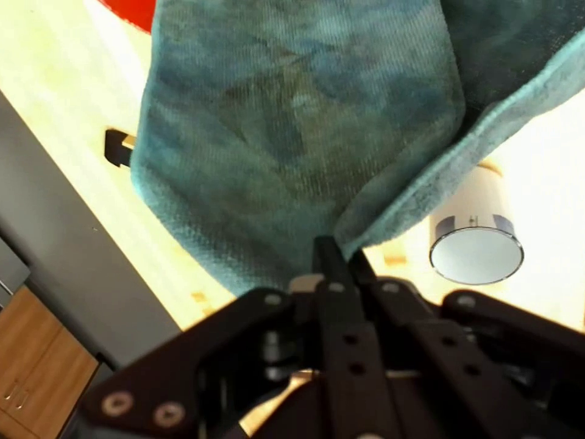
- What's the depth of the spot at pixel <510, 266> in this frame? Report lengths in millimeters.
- It's 393mm away.
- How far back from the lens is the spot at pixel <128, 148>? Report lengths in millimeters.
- Depth: 496mm.
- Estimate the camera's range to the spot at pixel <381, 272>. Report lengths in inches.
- The spot at pixel <381, 272> sits about 22.8in away.
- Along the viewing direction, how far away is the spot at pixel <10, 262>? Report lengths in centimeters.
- Depth: 244.6cm.
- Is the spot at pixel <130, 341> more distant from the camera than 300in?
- Nope.
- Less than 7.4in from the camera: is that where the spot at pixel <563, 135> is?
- Nope.
